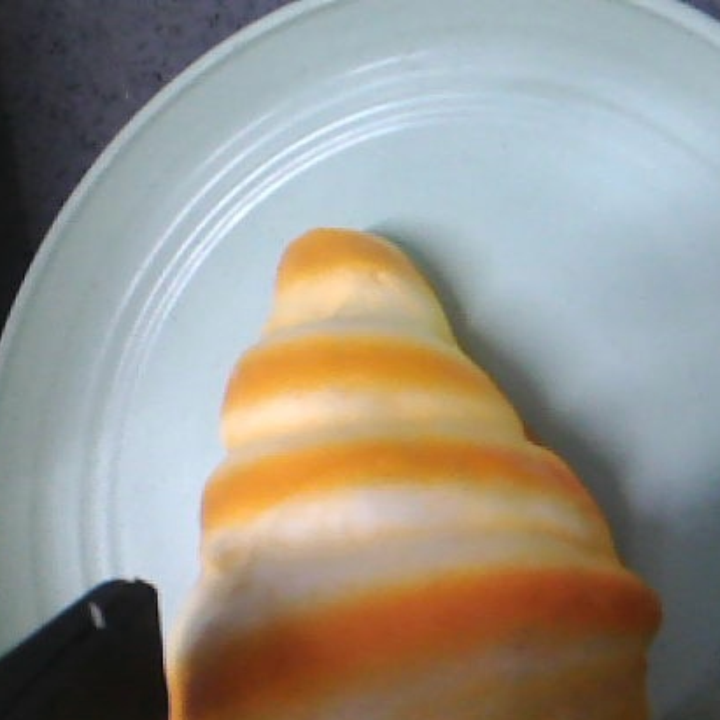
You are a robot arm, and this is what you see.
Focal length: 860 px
am I lined up on the plate at column 649, row 228 to within 4 cm
True or false? False
In your own frame, how far and which ways do you need to move to touch the bread at column 416, row 629, in centimetres? 0.4 cm left, 0.4 cm up, 0.4 cm back
if the hand moves 10 cm straight ahead, does it still fall short of the plate at column 649, row 228
True or false? False
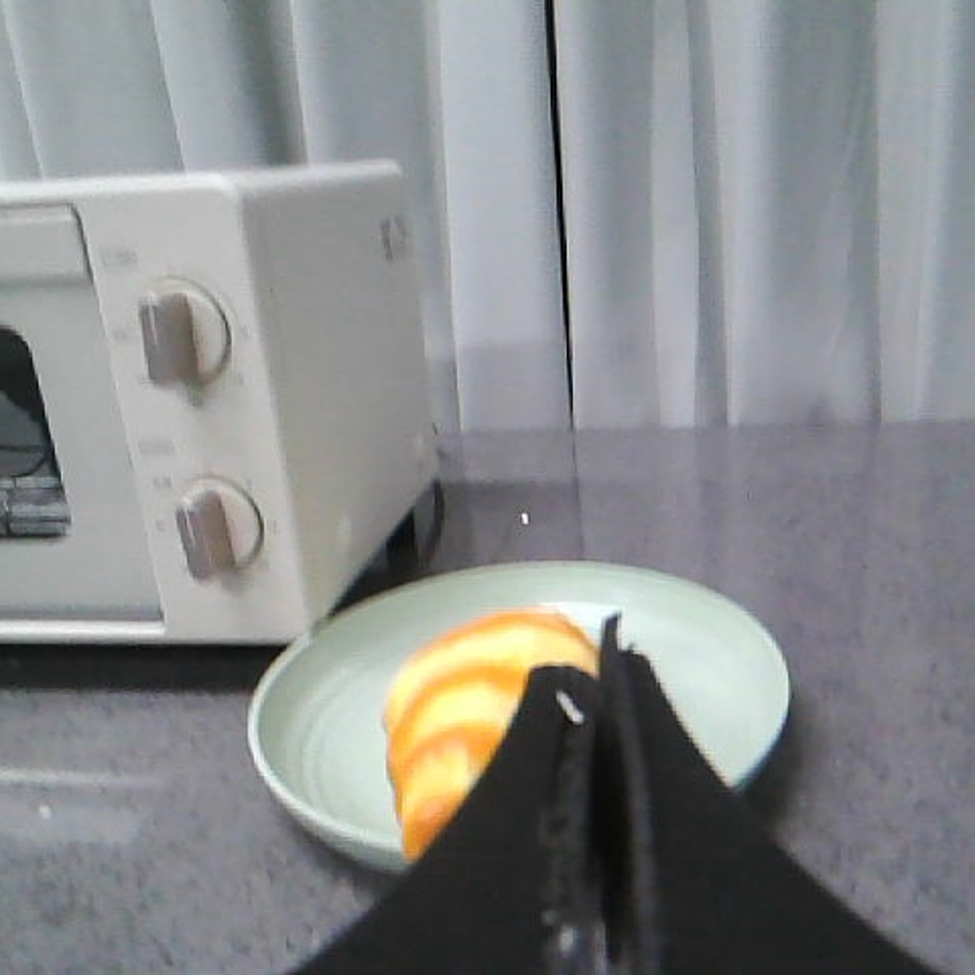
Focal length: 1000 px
if the hand moves 6.4 cm straight ahead, does it still fall short of the bread at column 453, row 695
True or false? True
